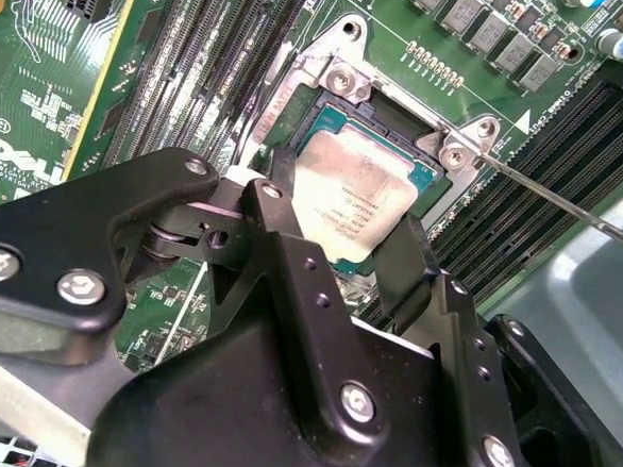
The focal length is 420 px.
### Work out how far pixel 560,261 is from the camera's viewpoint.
17.0 cm

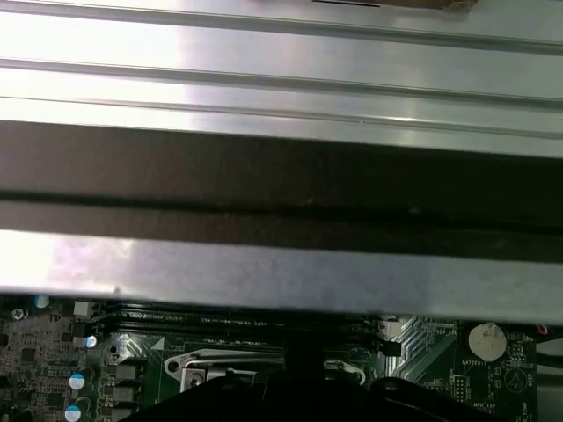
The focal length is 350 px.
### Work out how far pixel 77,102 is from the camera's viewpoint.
21.6 cm

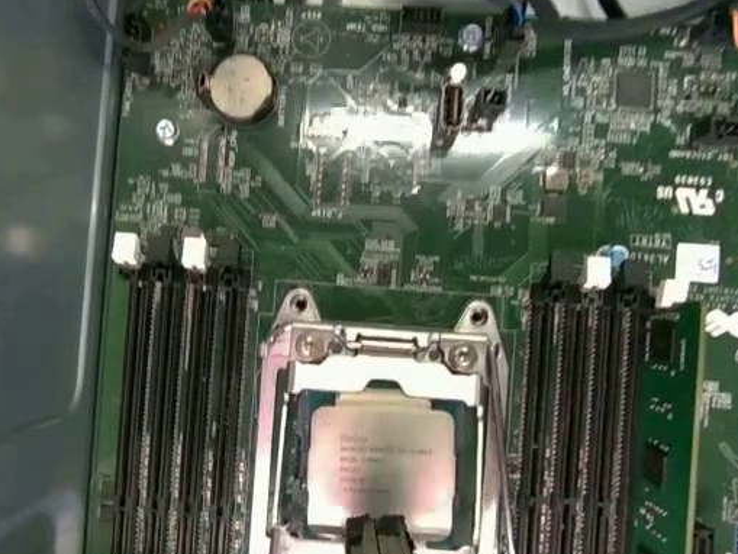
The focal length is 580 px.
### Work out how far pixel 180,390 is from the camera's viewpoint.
17.5 cm

